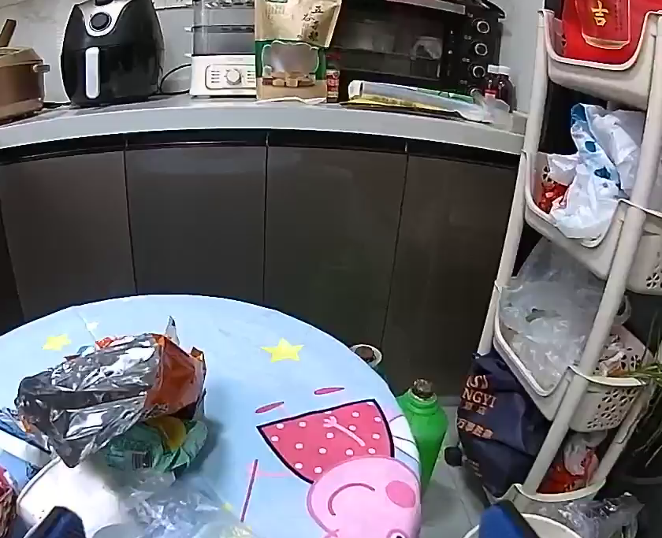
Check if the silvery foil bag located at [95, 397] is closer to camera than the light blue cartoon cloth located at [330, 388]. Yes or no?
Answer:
Yes
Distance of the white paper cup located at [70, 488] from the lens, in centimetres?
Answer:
The depth is 28.8cm.
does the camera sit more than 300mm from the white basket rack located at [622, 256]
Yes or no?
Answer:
Yes
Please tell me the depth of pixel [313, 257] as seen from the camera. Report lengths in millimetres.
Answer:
That's 1117mm.
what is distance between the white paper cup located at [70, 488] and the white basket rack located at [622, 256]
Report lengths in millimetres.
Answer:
Close to 732mm.
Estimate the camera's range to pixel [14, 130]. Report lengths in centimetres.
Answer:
Its depth is about 87.7cm.
